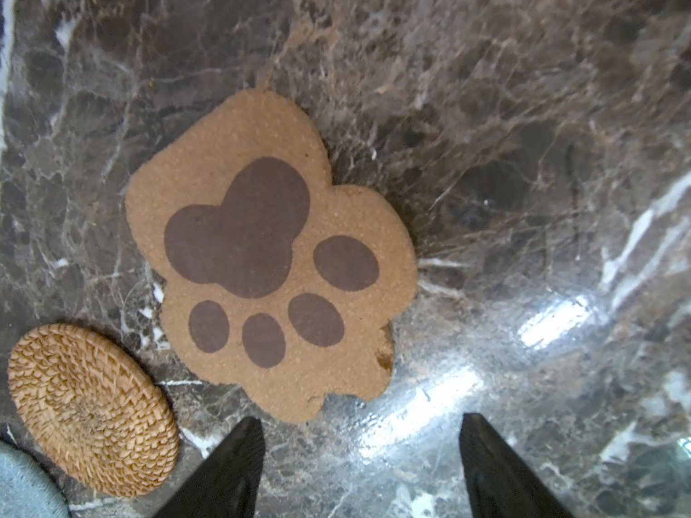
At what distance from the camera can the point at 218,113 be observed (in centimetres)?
11.1

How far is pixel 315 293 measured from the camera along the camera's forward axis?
4.83 inches

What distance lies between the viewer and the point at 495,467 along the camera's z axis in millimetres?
71

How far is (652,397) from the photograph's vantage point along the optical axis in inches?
4.20

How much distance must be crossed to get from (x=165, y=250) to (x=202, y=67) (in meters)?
0.068

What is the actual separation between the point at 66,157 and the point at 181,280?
2.80 inches

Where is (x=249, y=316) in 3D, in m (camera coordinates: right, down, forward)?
(-0.040, 0.023, 0.133)

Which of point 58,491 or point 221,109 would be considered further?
point 58,491

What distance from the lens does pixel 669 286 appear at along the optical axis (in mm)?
95

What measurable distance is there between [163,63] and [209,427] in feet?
0.522

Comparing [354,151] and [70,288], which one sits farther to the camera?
[70,288]

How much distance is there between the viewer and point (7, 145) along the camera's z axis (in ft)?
0.475

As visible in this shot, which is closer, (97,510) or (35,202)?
(35,202)

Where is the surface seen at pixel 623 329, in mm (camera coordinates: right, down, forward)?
(98, 23, 103)

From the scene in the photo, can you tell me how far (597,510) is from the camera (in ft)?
0.411

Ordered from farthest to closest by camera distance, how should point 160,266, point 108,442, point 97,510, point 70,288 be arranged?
point 97,510, point 108,442, point 70,288, point 160,266

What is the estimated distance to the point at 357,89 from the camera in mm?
103

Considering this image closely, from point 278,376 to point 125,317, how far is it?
0.085 metres

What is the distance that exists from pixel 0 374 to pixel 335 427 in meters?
0.209

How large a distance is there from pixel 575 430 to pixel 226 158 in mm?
167

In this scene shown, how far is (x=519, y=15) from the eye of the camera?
86 millimetres

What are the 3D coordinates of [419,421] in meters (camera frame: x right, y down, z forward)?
(0.033, 0.067, 0.134)

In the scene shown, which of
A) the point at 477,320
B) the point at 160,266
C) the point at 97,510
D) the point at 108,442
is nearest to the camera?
the point at 477,320
